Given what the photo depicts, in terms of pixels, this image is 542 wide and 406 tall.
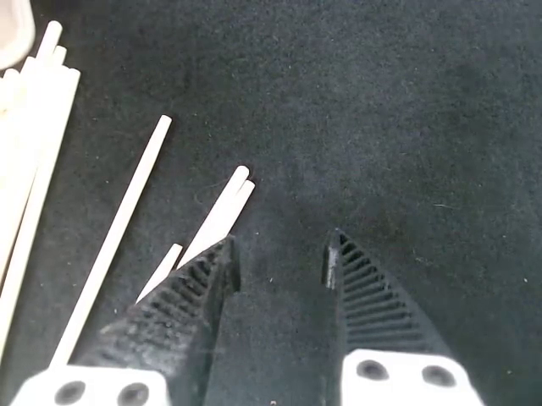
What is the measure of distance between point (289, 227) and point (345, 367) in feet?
0.291

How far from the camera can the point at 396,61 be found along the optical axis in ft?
0.577

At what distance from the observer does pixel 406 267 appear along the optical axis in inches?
6.27

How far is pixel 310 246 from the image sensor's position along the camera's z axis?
0.162 meters

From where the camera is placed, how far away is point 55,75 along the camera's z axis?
175 mm

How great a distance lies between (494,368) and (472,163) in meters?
0.083

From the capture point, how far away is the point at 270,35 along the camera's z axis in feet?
0.591

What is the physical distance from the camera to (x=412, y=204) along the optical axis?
6.45 inches

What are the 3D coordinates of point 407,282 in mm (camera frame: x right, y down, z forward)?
(58, 35, 158)

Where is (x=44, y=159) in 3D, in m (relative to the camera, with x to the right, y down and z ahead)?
(-0.096, -0.017, 0.168)

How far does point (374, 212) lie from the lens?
6.44 inches

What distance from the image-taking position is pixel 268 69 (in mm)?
177

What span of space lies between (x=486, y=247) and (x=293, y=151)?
3.52 inches

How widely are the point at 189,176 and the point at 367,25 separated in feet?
0.354

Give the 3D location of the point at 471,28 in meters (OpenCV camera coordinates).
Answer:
(0.094, -0.078, 0.178)

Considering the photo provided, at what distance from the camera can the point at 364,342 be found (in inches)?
3.44

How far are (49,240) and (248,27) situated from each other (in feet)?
0.428

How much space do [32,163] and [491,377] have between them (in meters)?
0.208
